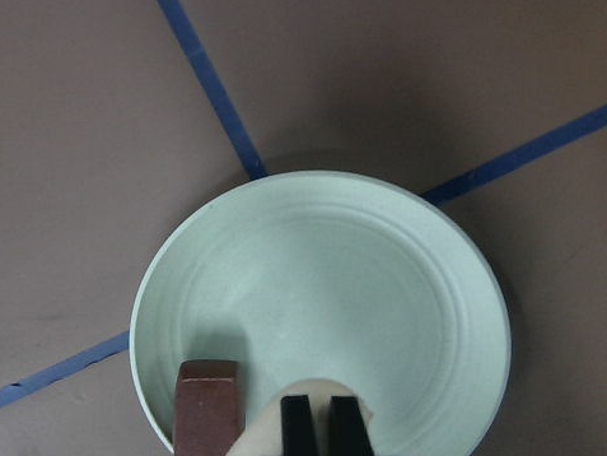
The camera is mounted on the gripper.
Q1. is the camera less than 740 millimetres away from the spot at pixel (28, 60)
Yes or no?
A1. Yes

Q2. is the camera less than 500 millimetres away from the spot at pixel (453, 268)
Yes or no?
A2. Yes

Q3. is the camera less than 200 millimetres away from the spot at pixel (372, 77)
Yes or no?
A3. No

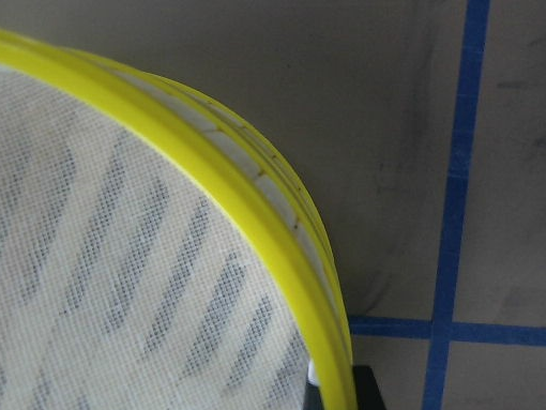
Q4. is the camera less than 80 millimetres away from the spot at pixel (258, 353)
Yes or no?
A4. No

Q5. is the camera less than 100 millimetres away from the spot at pixel (172, 77)
Yes or no?
A5. No

Q6. is the camera less than 500 millimetres away from the spot at pixel (324, 145)
Yes or no?
A6. Yes

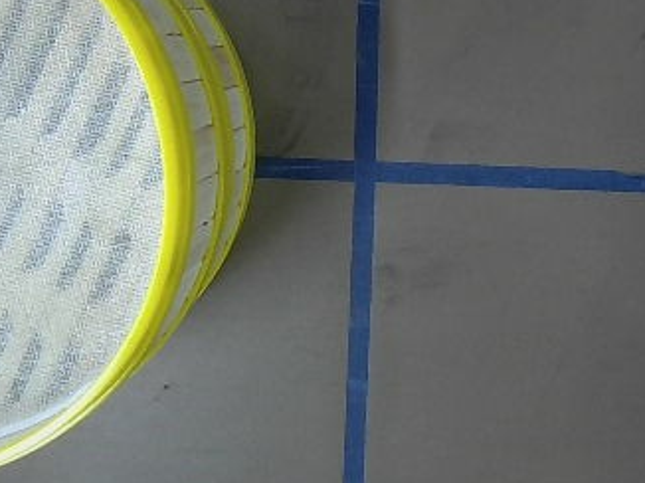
Q7. is the camera less than 500 millimetres away from the spot at pixel (58, 121)
Yes or no?
A7. Yes

Q8. is the camera less than 600 millimetres away from the spot at pixel (32, 147)
Yes or no?
A8. Yes

Q9. is the camera less than 200 millimetres away from the spot at pixel (572, 299)
Yes or no?
A9. No

